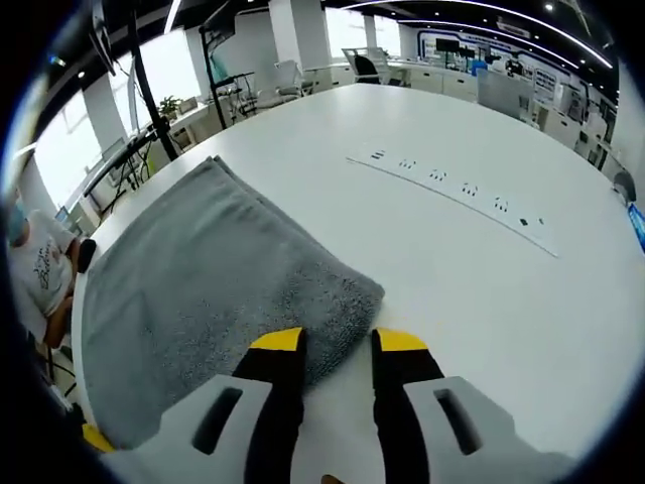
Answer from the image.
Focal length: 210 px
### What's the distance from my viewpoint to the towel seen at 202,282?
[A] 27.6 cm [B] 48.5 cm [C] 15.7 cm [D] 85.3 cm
[C] 15.7 cm

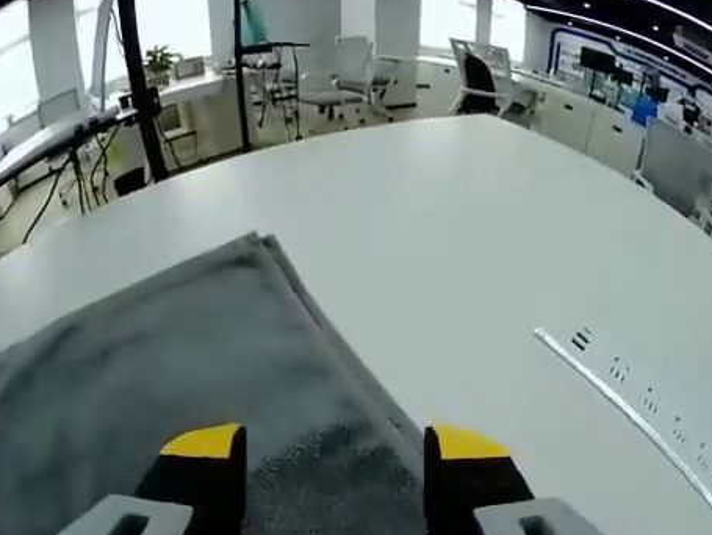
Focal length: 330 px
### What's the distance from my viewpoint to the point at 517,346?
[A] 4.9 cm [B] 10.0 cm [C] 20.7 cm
[C] 20.7 cm

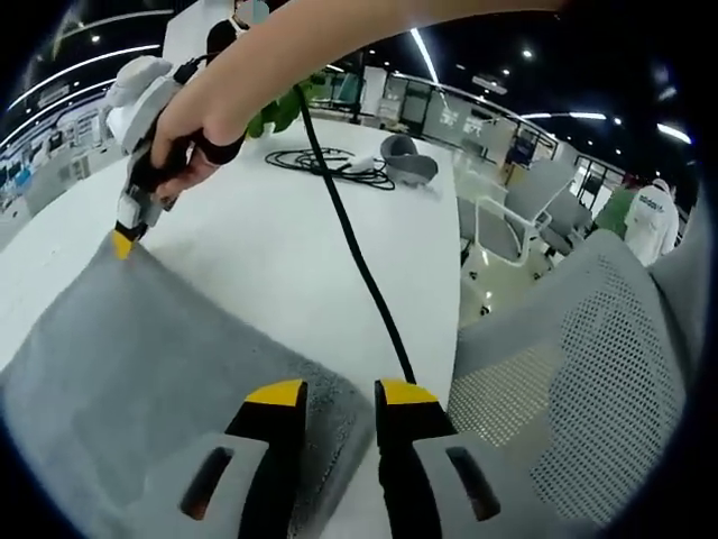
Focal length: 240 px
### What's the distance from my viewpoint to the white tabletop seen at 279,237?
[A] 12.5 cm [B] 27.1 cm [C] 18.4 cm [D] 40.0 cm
[B] 27.1 cm

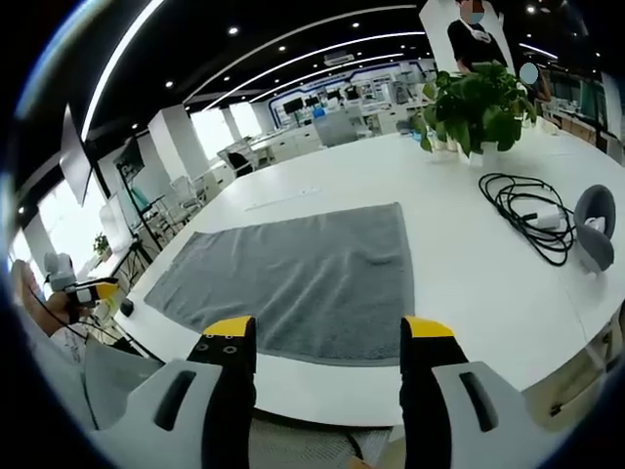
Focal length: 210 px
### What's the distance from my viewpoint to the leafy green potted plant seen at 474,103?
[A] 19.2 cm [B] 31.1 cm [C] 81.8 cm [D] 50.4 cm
[B] 31.1 cm

